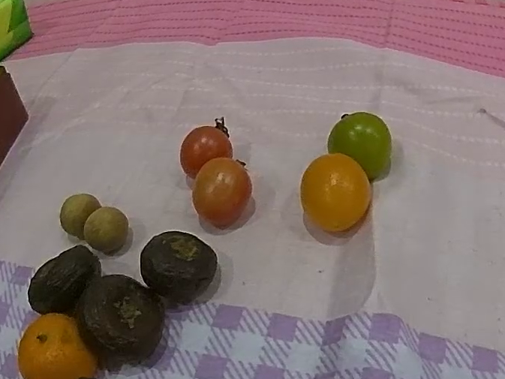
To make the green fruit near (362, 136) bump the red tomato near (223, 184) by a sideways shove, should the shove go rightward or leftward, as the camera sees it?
leftward
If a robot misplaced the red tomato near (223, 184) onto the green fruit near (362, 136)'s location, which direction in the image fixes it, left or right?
left
